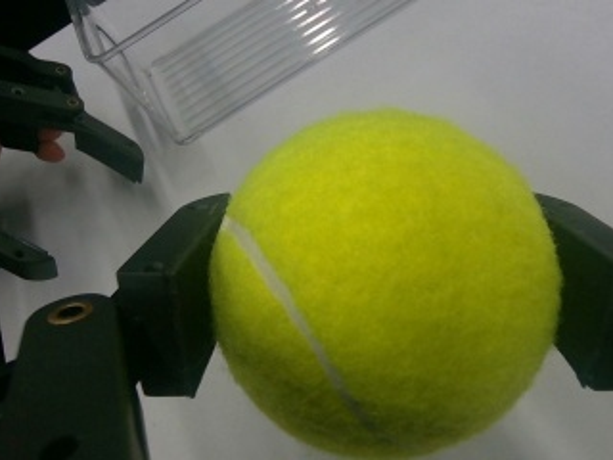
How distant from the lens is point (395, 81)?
0.242 meters

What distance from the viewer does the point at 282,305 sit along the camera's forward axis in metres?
0.066

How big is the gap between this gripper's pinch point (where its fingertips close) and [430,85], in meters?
0.160

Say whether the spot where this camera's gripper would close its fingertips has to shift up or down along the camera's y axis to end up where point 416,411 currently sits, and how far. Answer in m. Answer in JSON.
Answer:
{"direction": "down", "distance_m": 0.022}

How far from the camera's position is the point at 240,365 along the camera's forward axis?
7.5 cm

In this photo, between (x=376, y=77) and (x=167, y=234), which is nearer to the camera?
(x=167, y=234)

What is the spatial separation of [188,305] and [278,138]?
189 millimetres

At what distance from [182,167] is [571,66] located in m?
0.230

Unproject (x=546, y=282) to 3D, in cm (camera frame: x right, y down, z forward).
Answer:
(4.3, 1.0, 7.1)

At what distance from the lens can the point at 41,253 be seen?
18.8 centimetres

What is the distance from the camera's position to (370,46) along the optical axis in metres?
0.262

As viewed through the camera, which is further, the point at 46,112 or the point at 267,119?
the point at 267,119

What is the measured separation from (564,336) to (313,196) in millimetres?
59

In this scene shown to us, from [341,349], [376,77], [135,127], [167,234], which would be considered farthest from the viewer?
[135,127]

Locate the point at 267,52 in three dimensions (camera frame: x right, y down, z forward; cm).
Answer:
(-2.6, -12.1, 28.6)

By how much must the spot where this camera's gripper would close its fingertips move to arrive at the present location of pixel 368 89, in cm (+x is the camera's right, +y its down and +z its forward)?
(1.9, -9.1, 13.6)

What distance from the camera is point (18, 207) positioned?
306mm

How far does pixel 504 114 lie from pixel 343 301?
189 mm

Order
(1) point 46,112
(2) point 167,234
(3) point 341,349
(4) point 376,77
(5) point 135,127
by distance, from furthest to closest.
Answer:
(5) point 135,127 → (4) point 376,77 → (1) point 46,112 → (2) point 167,234 → (3) point 341,349

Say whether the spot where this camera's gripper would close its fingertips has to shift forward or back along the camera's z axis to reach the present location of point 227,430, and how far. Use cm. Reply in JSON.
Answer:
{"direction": "forward", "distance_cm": 7.5}

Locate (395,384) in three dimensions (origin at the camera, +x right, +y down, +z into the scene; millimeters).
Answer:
(14, 24, 63)

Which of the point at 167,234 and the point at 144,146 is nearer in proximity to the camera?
the point at 167,234

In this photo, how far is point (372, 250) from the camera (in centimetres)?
6.3

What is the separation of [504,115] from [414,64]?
0.066 metres

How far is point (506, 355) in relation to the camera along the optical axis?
66 mm

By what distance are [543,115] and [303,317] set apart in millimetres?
195

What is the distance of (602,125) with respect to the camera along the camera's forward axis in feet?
0.615
